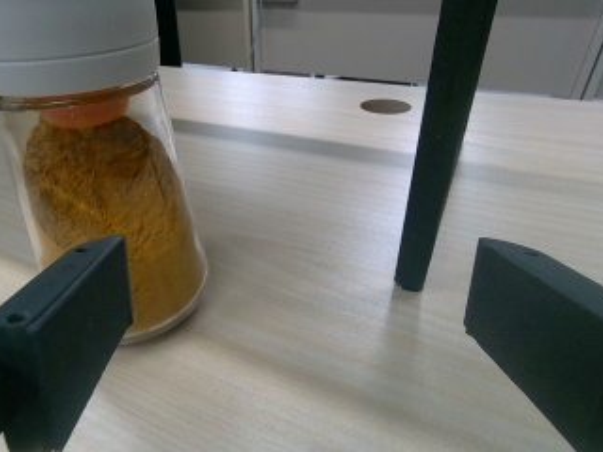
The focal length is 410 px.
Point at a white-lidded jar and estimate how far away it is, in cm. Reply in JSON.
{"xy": [61, 53], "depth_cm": 8.1}
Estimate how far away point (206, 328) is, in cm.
13.4
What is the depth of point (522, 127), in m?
0.268
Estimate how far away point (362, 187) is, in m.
0.208
